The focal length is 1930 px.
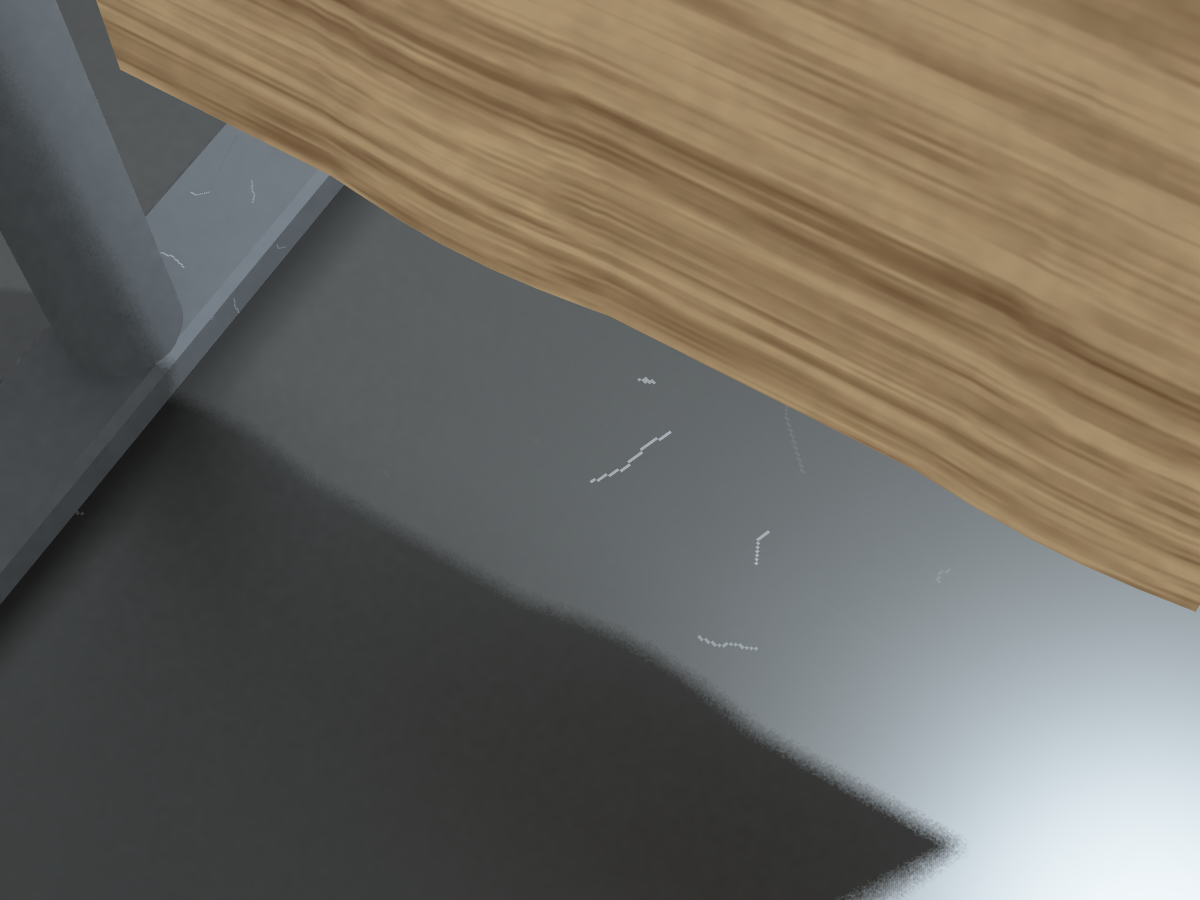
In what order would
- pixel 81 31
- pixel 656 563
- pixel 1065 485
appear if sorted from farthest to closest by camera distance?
pixel 81 31 → pixel 656 563 → pixel 1065 485

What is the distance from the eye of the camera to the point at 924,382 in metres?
0.223

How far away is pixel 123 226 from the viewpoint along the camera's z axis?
37.8 cm

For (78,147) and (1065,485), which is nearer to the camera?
(1065,485)

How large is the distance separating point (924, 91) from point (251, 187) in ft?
0.900

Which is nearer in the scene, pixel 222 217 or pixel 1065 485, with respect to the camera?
pixel 1065 485

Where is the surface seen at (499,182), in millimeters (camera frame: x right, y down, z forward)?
(-12, -33, 238)

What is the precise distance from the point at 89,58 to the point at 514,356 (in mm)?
137

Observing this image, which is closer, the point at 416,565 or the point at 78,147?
the point at 78,147

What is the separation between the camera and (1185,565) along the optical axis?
22.2 cm

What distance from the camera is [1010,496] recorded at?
230 millimetres

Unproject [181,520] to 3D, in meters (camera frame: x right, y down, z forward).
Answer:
(-0.088, 0.015, 0.409)

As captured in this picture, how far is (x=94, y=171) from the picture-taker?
36.1 cm

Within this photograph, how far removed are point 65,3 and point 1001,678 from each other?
0.920 ft

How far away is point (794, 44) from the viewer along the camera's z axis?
0.190 meters

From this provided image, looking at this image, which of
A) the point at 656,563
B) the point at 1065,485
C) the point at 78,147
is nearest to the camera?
the point at 1065,485

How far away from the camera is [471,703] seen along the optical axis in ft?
1.268

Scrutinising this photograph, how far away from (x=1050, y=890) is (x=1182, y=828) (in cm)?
2.9

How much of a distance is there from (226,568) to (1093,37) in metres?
0.271

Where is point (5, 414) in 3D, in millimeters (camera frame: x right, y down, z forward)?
(-126, -8, 409)

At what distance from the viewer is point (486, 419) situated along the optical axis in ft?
1.371

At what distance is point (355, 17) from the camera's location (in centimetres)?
22.9

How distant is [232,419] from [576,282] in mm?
189
